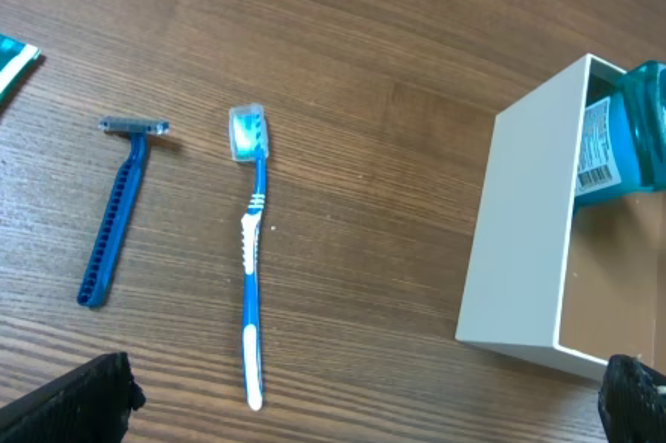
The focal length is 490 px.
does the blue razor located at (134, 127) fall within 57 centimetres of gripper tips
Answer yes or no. Yes.
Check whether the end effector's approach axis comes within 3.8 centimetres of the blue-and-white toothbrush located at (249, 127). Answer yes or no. No.
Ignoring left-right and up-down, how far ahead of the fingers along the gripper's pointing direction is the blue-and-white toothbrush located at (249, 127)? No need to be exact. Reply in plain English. 23 centimetres or so.
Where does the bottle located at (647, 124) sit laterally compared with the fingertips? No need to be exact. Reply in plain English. Around 16 centimetres to the right.
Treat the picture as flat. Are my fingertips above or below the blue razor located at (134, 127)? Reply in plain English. In the picture, the fingertips are below the blue razor located at (134, 127).
